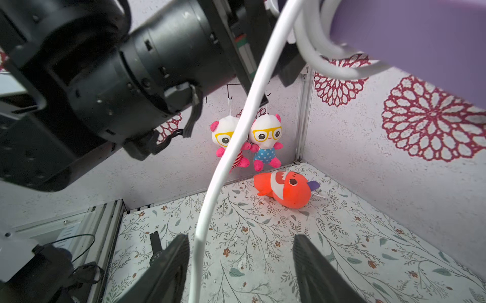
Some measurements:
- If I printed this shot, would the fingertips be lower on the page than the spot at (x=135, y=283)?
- No.
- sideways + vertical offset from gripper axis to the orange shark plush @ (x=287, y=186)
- Aligning the claw with the orange shark plush @ (x=287, y=186) in the tool frame takes 0.127 m to the right and 0.213 m down.
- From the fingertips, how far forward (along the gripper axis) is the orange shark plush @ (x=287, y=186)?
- I'd say 0.319 m.
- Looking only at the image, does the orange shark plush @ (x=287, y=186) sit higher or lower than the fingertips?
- The orange shark plush @ (x=287, y=186) is higher in the image.
